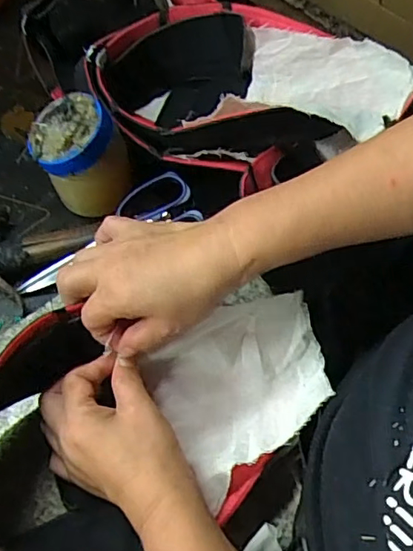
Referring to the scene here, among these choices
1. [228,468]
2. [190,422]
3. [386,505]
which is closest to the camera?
[386,505]

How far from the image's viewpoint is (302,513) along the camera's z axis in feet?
1.140

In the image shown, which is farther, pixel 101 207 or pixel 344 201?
pixel 101 207

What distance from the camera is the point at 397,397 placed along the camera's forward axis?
0.862ft

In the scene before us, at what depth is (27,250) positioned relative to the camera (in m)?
0.493

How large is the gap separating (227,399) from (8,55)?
543 mm

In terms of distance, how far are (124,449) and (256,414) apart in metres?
0.107

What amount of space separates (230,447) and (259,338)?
0.279ft

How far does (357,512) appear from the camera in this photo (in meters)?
0.260

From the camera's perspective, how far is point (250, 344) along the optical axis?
16.20 inches

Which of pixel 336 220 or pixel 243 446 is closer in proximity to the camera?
pixel 336 220

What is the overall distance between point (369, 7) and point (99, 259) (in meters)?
0.947

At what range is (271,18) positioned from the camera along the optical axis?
1.653 ft

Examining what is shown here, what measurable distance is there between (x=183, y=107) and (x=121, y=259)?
33.1cm

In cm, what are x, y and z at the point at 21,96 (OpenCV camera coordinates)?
(-22.5, -21.8, 64.5)

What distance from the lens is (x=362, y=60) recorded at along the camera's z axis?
0.473 m

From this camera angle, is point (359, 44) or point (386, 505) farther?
point (359, 44)

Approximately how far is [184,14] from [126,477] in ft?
1.432

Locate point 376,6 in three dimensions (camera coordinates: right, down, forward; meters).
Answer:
(0.330, -0.523, 1.035)

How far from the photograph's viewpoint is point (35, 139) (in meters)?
0.462

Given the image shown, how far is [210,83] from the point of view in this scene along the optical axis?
583mm

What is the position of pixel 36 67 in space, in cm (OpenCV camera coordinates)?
(-18.9, -23.0, 58.9)

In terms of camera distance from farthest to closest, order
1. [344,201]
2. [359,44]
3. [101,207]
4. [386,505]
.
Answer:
[101,207] → [359,44] → [344,201] → [386,505]
